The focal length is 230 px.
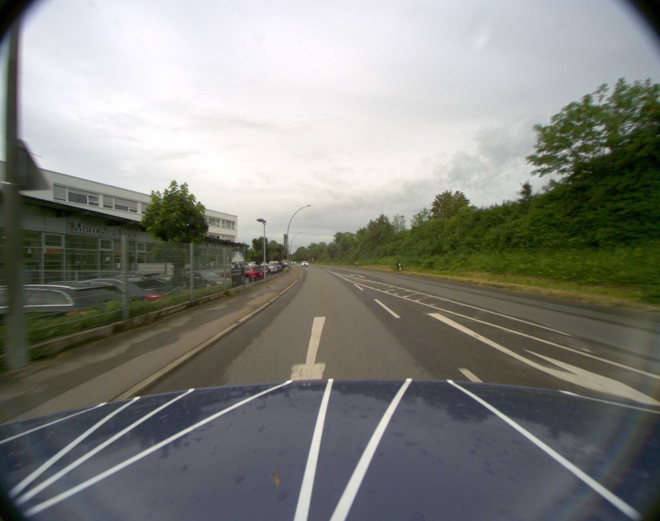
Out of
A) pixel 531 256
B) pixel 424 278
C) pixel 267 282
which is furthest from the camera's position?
pixel 424 278

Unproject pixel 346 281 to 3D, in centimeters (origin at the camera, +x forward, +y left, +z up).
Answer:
(1823, -118, -145)

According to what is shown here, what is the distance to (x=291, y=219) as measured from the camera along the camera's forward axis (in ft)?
112

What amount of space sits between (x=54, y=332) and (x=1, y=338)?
72cm

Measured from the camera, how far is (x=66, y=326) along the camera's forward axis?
14.4 feet

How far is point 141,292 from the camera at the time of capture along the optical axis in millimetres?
5655

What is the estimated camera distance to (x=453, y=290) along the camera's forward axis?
1208cm

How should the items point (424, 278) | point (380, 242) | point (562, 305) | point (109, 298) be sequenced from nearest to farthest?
point (109, 298) < point (562, 305) < point (424, 278) < point (380, 242)

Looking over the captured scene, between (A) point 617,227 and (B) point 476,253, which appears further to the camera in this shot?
(B) point 476,253

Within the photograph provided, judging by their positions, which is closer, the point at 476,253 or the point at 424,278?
the point at 476,253

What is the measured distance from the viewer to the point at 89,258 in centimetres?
445

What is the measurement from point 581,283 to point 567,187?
606cm

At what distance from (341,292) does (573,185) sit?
12.6m

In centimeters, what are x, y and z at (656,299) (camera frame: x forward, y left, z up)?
(640, -899, -100)

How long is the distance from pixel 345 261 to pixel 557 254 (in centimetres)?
5573

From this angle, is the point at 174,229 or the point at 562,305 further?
the point at 174,229

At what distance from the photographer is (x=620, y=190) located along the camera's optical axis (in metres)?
9.48

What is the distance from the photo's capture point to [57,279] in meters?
3.95

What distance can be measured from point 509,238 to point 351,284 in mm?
10564

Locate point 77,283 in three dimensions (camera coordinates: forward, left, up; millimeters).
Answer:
(4263, 4674, -370)

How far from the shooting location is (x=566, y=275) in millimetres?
9850

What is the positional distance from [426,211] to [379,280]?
1705 cm

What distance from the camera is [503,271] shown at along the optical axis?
13454mm
